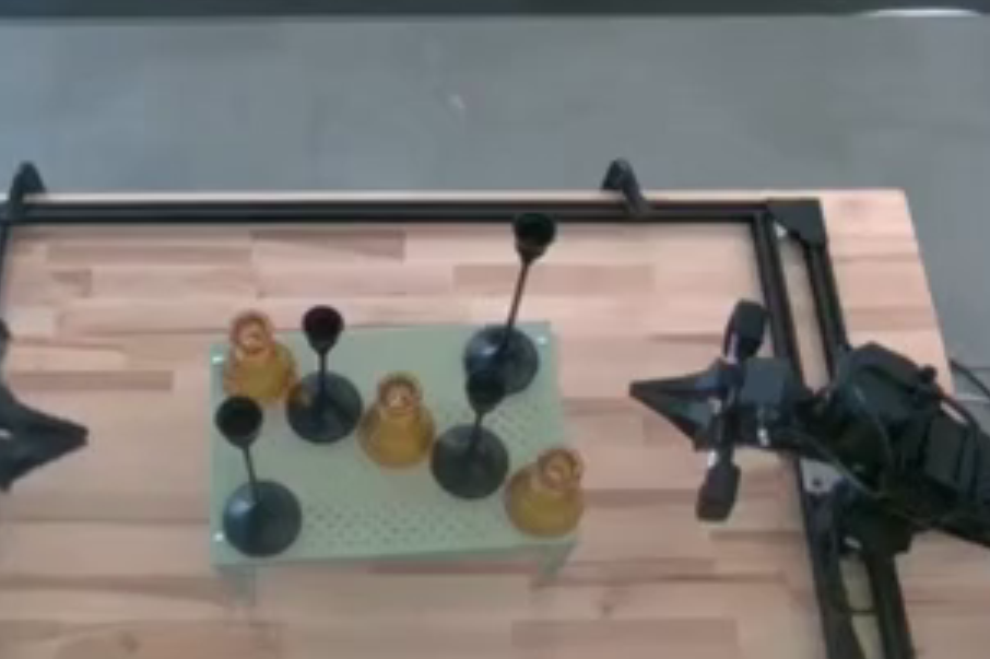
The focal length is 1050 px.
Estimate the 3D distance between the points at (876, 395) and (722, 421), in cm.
13.3
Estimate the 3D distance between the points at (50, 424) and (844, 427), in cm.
62.7
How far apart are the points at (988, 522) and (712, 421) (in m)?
0.25
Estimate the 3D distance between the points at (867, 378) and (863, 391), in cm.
1.2
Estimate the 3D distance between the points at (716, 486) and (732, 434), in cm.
6.2
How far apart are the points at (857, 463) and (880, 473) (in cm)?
6.2
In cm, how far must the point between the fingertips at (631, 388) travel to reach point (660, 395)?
2.7
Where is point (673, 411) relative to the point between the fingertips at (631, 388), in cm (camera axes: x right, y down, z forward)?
3.1, 1.9, -2.1
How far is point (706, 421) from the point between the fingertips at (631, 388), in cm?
7.4
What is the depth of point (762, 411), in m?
0.82
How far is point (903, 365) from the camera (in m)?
0.80
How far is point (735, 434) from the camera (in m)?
0.89
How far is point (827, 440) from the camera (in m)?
0.86
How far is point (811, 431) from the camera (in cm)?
86.6
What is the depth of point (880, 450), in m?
0.86
